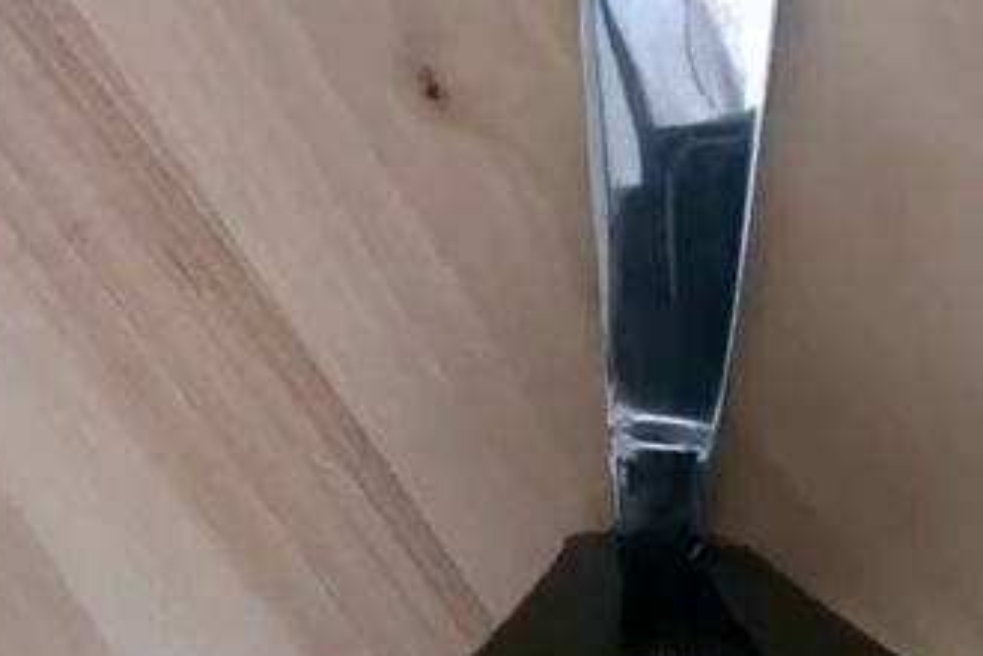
Q: What left-right and up-down translation of the end effector aligns it with the blade near x=650, y=490, leaving depth alone?
A: left: 4 millimeters, up: 21 millimeters B: left: 4 millimeters, down: 21 millimeters
A: A: left: 4 millimeters, up: 21 millimeters
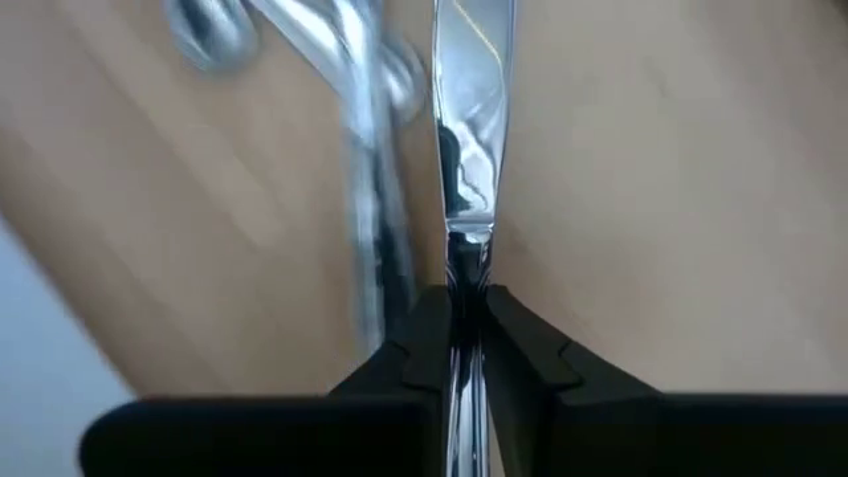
Q: What left-right and up-down translation of the end effector aligns it with the knife near x=467, y=133, leaving depth alone?
A: right: 1 millimeter, up: 42 millimeters B: right: 1 millimeter, down: 42 millimeters
A: A: right: 1 millimeter, up: 42 millimeters
